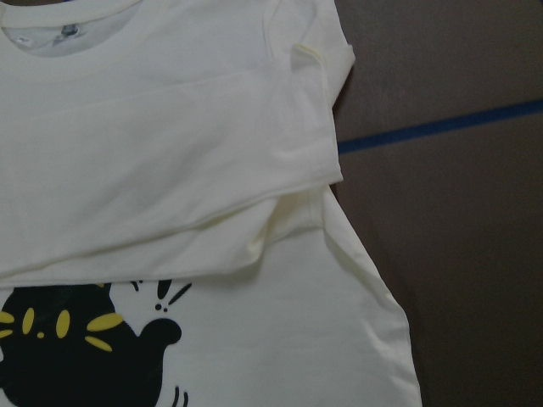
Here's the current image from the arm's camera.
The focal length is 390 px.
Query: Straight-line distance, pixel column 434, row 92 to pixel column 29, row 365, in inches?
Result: around 14.2 inches
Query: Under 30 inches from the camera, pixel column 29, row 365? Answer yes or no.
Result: yes
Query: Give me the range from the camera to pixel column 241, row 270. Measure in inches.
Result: around 11.0 inches
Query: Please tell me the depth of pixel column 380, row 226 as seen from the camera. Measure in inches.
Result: around 10.8 inches
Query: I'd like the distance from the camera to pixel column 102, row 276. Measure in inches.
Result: around 11.5 inches
